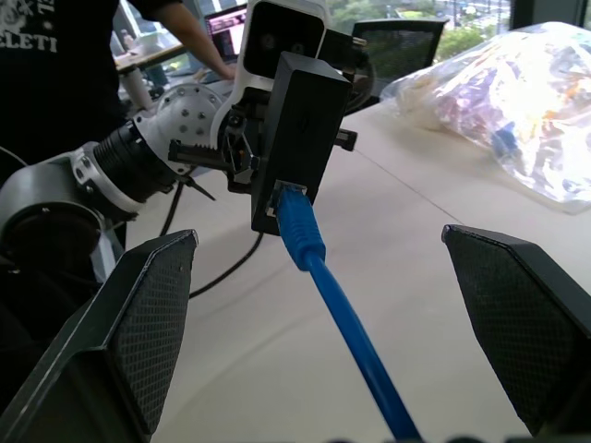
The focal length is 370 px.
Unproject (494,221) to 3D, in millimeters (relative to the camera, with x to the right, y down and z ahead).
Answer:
(213, 0, 378)

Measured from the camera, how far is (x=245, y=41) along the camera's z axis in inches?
7.39

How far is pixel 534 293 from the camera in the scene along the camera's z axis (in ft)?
0.219

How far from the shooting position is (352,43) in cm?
19.7

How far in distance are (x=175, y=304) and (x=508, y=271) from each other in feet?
0.235

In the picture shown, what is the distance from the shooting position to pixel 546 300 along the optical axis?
64mm

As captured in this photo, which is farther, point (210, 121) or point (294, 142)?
point (210, 121)

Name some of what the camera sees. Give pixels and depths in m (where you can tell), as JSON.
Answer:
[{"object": "blue Ethernet cable", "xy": [343, 324]}, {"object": "small black box", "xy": [297, 128], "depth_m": 0.138}]

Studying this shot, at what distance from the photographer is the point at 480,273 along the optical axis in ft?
0.275

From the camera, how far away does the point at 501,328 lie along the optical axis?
0.076m

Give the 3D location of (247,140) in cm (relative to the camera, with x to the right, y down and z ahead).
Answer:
(-2.2, -4.2, 18.8)

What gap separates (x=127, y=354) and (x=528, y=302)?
0.073 metres

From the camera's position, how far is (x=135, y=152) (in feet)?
0.869

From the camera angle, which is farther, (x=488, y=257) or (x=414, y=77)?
(x=414, y=77)

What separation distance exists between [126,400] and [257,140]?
145 millimetres

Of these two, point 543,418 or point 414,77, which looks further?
point 414,77

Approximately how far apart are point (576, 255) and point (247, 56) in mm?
324

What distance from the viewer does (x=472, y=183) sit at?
43.7 cm
